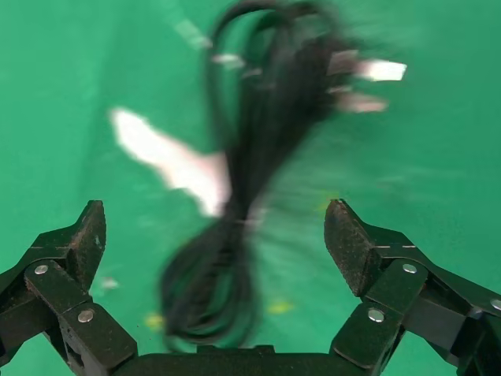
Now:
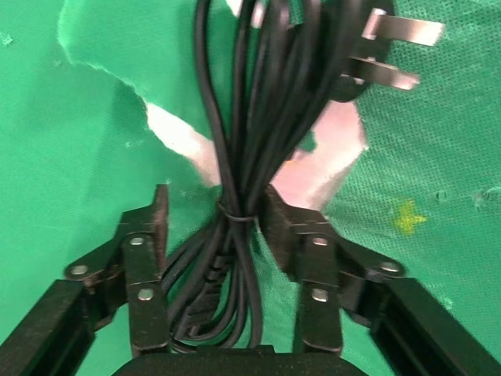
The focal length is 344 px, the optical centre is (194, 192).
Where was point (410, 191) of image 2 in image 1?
[326, 197]
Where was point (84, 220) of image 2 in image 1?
hidden
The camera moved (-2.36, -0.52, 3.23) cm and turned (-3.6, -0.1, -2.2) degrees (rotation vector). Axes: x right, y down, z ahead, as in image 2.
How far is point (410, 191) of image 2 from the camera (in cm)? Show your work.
Same point in image 1: (326, 197)
Lens distortion: small
Without the rotation = (326, 197) rotated by (3.6, 0.1, 2.2) degrees = (327, 180)
Shift in x = 327 - 410 = -83 px
Pixels from centre = 327 - 194 = 133 px
Depth = (focal length * move right - pixels from centre * move ahead) / shift = (344 * (-2.36) - 133 * 3.23) / (-83) = (-811.84 - 429.59) / (-83) = -1241.43 / (-83) = 15.0 cm
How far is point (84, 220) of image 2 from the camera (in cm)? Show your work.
Same point in image 1: hidden, so can't triangulate
Depth ≈ 21.0 cm
